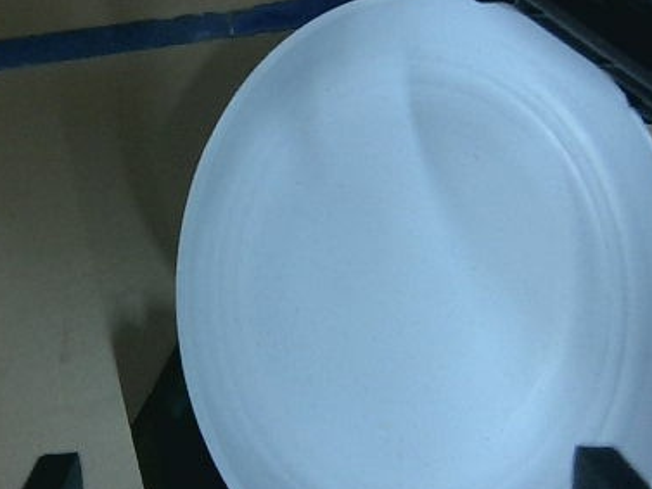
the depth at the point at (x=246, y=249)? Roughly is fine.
About 0.25 m.
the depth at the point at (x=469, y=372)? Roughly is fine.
About 0.30 m.
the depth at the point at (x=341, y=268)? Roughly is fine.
About 0.28 m.
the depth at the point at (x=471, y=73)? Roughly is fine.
About 0.28 m.
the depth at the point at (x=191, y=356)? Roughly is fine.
About 0.23 m.
